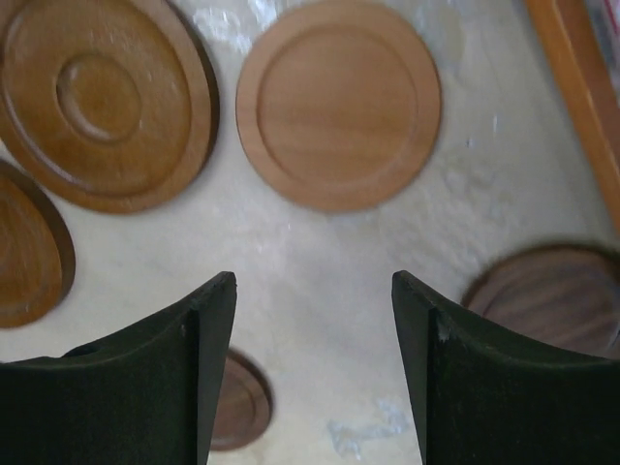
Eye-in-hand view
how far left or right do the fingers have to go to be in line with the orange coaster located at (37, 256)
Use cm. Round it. left: 15 cm
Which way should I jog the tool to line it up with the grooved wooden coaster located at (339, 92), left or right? right
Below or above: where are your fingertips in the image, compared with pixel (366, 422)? above
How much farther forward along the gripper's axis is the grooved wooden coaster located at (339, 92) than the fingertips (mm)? 71 mm
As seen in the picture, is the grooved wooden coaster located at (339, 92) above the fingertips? yes
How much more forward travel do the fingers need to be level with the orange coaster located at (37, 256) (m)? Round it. 0.04 m
